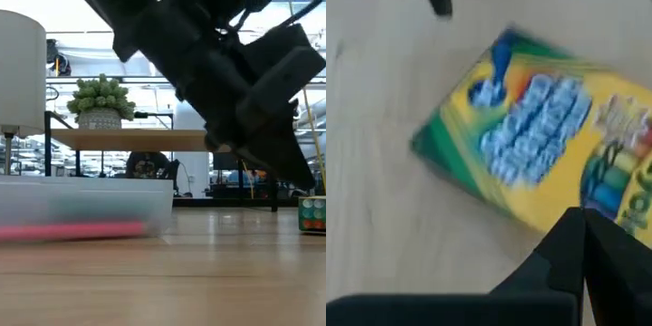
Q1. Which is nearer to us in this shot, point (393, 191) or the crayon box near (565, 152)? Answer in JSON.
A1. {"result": "crayon box near (565, 152)"}

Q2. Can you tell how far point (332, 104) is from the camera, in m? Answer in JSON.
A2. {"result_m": 0.194}

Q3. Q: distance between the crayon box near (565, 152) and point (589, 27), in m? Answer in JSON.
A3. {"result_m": 0.088}

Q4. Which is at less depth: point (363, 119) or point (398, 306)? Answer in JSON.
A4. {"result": "point (398, 306)"}

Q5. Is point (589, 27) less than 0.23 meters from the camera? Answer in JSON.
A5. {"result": true}

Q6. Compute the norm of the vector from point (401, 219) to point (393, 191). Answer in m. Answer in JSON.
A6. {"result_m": 0.014}

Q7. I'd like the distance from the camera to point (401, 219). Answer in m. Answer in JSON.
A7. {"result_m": 0.161}

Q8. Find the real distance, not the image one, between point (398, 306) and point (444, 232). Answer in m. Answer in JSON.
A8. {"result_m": 0.118}

